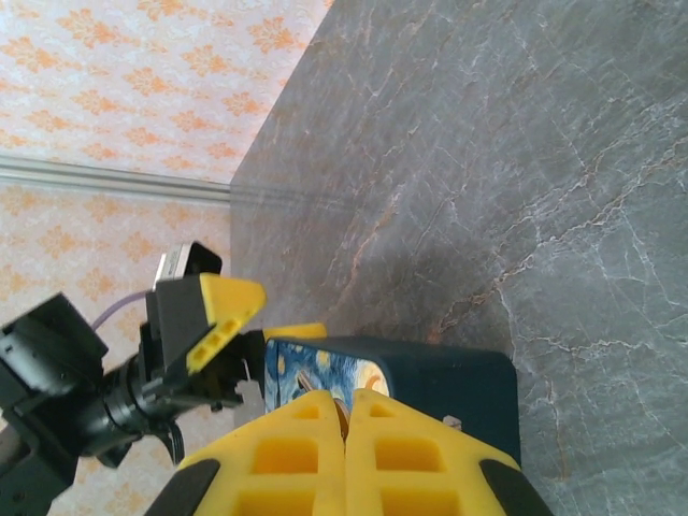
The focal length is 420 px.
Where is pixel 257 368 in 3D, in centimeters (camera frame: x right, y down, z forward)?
(-7.6, 9.5, 34.9)

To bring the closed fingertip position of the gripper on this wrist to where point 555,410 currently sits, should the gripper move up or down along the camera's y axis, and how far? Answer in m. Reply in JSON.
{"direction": "down", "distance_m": 0.035}

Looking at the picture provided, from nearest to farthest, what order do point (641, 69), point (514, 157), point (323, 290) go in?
1. point (641, 69)
2. point (514, 157)
3. point (323, 290)

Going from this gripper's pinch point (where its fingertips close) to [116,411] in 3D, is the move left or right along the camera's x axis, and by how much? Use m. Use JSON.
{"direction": "left", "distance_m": 0.167}

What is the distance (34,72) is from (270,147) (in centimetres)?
29.7

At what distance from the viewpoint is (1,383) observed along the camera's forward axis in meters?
0.283

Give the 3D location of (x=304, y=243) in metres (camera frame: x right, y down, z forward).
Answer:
(-0.047, -0.012, 0.457)

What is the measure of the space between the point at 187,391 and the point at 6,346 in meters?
0.129

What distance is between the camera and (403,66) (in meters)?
0.305

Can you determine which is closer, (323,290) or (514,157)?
(514,157)

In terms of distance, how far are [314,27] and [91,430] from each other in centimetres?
44.5

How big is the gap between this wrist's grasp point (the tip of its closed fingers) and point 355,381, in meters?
0.109

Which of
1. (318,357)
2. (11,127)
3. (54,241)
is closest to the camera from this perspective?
(318,357)

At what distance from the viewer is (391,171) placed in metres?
0.314

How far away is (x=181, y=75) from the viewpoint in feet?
1.758

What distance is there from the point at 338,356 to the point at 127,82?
1.678 ft

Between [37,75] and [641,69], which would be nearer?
[641,69]

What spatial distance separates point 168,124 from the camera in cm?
63.7

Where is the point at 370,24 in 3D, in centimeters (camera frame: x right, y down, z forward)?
(1.9, -19.5, 35.3)

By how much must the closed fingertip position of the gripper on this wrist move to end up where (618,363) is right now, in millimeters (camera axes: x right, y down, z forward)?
(106, 8, 71)

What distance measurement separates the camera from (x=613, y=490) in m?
0.164

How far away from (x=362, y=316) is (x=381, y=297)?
3.2cm

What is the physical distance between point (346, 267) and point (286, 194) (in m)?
0.188

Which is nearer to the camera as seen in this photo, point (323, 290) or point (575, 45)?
point (575, 45)

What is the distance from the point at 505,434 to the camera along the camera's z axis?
198 millimetres

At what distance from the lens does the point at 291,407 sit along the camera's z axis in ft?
0.268

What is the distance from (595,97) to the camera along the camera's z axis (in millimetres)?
178
